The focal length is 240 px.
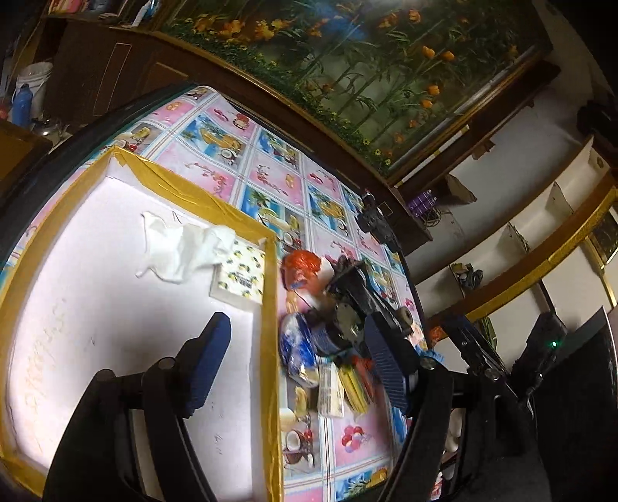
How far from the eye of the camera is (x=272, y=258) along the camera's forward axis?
277 mm

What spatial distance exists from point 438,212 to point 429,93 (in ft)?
3.10

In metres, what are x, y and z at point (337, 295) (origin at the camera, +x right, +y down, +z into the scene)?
(0.050, 0.053, 0.298)

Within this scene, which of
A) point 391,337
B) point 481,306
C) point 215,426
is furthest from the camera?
point 481,306

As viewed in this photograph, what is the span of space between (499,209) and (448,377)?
1916 millimetres

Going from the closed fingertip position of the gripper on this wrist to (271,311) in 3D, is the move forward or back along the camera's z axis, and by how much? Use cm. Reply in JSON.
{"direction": "forward", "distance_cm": 10.6}

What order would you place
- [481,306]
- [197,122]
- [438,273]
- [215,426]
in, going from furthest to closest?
[438,273] > [481,306] > [197,122] > [215,426]

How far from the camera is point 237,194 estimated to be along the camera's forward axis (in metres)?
0.36

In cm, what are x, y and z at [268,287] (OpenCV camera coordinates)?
(-3.2, 3.6, 25.6)

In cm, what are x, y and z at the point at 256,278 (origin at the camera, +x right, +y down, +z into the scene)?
(-4.4, 2.7, 25.7)

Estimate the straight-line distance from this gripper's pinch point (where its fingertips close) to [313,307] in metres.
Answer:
0.17

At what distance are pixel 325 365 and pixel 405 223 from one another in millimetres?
1522

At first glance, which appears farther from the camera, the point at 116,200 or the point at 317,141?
the point at 317,141

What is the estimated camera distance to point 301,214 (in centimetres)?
45.0

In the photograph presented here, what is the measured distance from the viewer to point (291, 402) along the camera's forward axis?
0.735ft

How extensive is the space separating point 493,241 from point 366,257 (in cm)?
121.9

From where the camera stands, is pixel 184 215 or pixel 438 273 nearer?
pixel 184 215

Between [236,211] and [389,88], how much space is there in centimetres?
136.7

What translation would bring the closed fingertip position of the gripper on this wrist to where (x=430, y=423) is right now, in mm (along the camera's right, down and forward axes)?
(37, 12, -85)

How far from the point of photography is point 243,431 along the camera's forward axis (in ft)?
0.56

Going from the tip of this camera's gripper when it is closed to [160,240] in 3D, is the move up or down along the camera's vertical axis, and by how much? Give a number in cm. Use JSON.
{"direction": "up", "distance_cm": 4.9}

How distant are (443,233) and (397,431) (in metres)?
1.72

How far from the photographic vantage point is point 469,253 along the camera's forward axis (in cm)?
120.4

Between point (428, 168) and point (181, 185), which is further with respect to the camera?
point (428, 168)

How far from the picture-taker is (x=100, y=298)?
0.487 feet

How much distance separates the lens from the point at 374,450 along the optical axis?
9.53 inches

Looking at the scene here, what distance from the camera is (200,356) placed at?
0.08m
